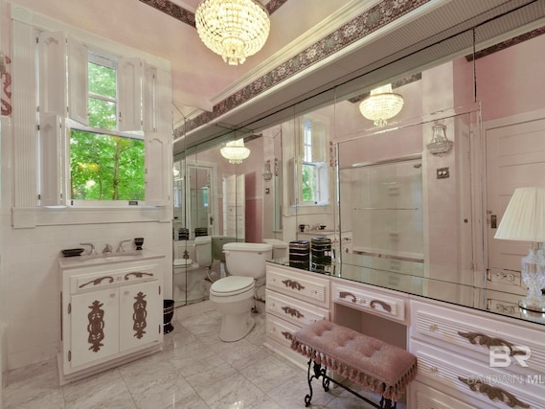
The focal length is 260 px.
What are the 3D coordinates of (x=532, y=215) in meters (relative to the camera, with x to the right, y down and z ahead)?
(1.16, 0.05, 1.13)

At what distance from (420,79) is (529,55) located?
2.02 ft

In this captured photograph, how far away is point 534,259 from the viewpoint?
123cm

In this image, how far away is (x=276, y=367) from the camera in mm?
2147

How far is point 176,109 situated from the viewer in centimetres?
314

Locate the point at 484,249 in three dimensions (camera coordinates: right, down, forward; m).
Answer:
(1.42, 0.30, 1.71)

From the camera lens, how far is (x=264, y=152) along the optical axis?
3.36 m

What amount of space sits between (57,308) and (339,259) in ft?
8.46

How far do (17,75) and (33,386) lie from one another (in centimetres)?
243

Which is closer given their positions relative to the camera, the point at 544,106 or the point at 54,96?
the point at 544,106

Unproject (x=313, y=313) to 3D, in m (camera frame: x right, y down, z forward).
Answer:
(0.32, 0.84, 2.00)

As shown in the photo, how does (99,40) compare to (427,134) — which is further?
(99,40)

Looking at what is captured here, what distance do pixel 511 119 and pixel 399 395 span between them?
5.90 ft

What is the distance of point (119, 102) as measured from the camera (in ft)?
8.94

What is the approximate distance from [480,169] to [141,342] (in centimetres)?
297

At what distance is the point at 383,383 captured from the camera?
52.6 inches

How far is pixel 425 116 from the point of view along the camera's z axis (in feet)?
6.29

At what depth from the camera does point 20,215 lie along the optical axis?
2212 mm

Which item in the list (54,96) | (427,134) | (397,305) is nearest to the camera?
(397,305)

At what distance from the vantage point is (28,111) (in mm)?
2224

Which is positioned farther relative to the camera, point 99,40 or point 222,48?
point 99,40

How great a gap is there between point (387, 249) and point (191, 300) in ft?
7.94

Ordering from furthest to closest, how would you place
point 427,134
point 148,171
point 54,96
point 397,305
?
point 148,171 > point 54,96 > point 427,134 > point 397,305
